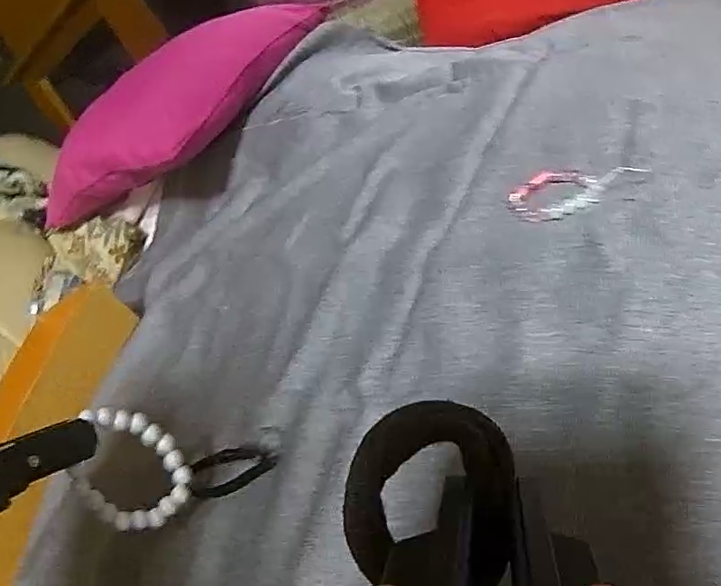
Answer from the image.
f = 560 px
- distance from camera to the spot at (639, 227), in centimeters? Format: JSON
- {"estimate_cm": 24.1}
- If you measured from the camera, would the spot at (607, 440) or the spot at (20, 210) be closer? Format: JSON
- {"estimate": "spot at (607, 440)"}
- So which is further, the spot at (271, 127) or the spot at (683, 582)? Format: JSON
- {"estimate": "spot at (271, 127)"}
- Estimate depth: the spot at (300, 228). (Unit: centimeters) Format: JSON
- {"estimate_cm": 46.0}
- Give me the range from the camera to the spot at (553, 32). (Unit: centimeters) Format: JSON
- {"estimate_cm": 53.4}
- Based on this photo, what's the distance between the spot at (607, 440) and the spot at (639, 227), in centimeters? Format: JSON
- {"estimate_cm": 11.7}
